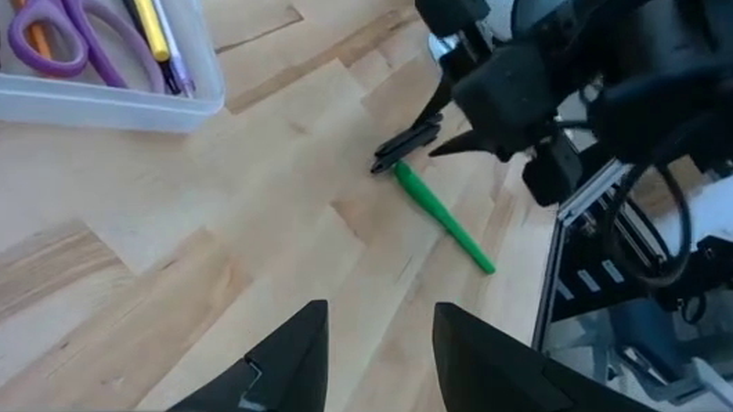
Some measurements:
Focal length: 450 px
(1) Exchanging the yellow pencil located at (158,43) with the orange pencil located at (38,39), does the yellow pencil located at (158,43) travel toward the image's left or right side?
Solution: left
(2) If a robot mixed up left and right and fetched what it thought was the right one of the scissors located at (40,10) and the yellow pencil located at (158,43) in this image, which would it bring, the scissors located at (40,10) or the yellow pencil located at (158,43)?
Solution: the scissors
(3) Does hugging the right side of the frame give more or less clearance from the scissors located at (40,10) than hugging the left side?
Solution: more
